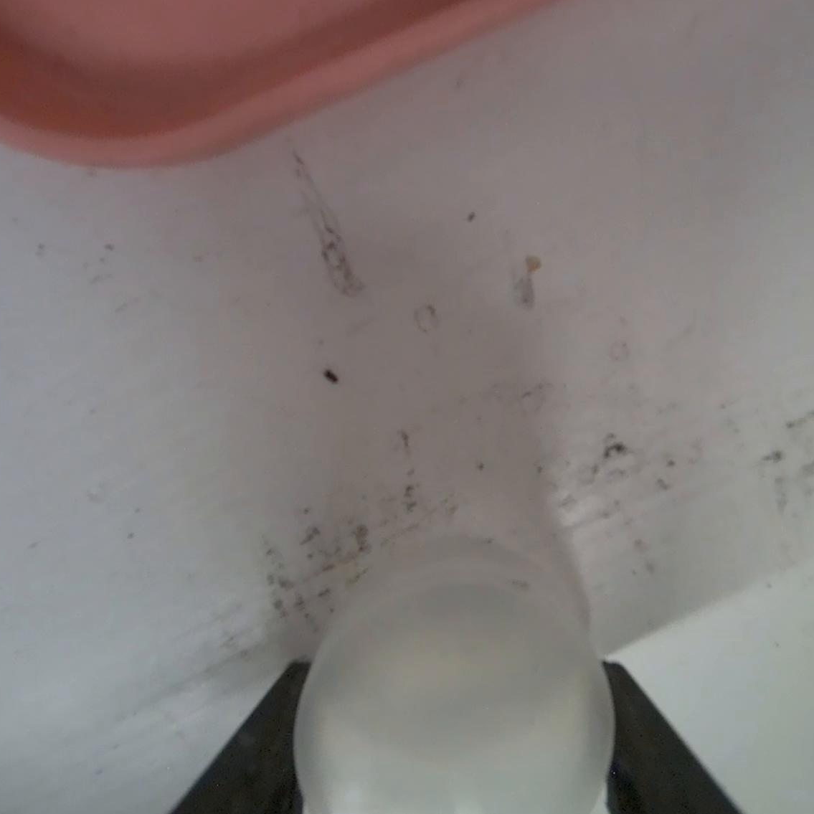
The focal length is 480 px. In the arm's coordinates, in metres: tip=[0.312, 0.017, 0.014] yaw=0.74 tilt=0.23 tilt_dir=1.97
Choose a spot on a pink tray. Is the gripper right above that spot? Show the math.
Pink tray: at (176, 121)
Spot straight below the gripper: (453, 687)
Gap right in the image: about -0.040 m
Gap up in the image: about 0.092 m
Image right, in the arm's axes = (cos(yaw), sin(yaw)) = (cos(0.74), sin(0.74)) = (0.738, 0.674)
Image up, in the arm's axes = (-sin(yaw), cos(yaw)) = (-0.674, 0.738)
Move = gap right * image right + gap up * image up = -0.040 * (0.738, 0.674) + 0.092 * (-0.674, 0.738) = (-0.092, 0.041) m
Goal = tip + move = (0.312, 0.017) + (-0.092, 0.041) = (0.220, 0.058) m
Length of the move = sqrt((-0.092)^2 + 0.041^2) = 0.101 m
Lined up (within 0.02 m)? 0.101 >= 0.02, so no
